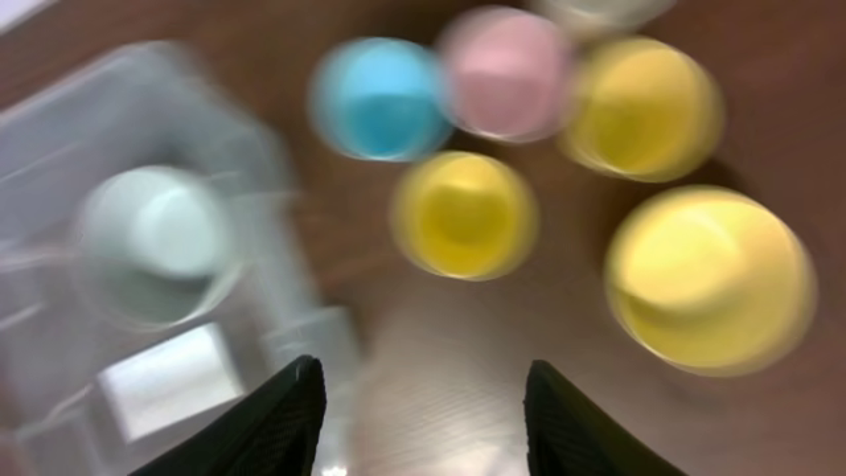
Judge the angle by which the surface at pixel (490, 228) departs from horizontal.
18°
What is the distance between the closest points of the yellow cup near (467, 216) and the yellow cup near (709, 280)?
5.7 cm
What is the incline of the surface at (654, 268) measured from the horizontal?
1°
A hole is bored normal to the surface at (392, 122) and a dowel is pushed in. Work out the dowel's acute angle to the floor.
69°
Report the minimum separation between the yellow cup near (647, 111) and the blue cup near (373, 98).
7.3 cm
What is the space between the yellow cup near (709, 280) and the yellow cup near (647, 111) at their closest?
1.1 cm
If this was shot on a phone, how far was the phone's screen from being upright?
82°
